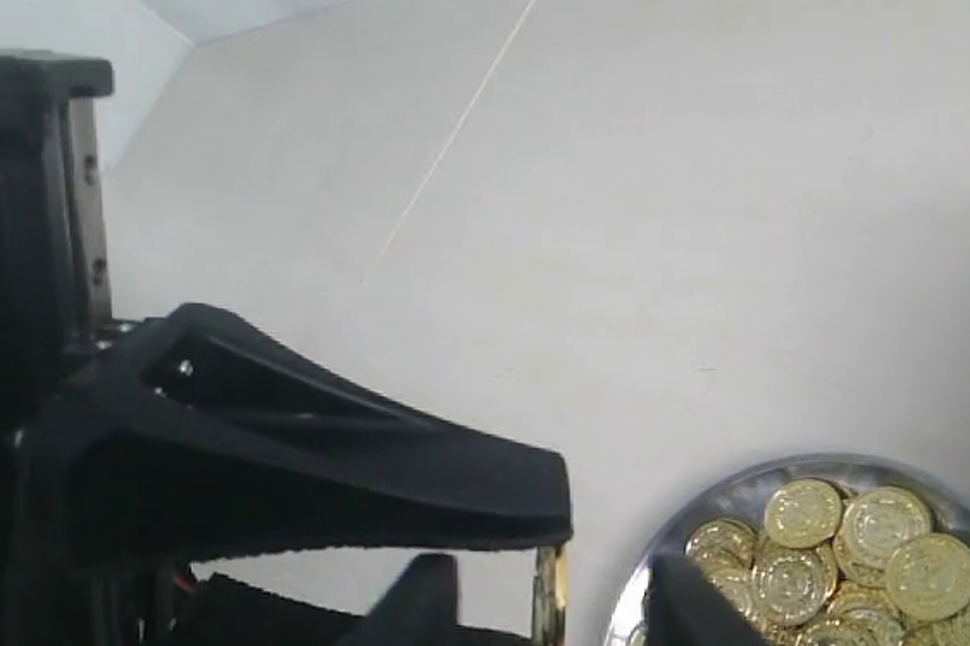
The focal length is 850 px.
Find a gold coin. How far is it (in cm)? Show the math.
Pixel: (932, 576)
Opposite edges: (932, 534), (932, 619)
Size in the image = 619 - 534 = 85 px
Actual size ≈ 3.2 cm
Distance from the camera = focal length * actual size / size in the image = 850 * 3.2 / 85 = 32.0 cm
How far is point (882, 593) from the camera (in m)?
0.334
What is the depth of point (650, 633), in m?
0.092
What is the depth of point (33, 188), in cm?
14.8
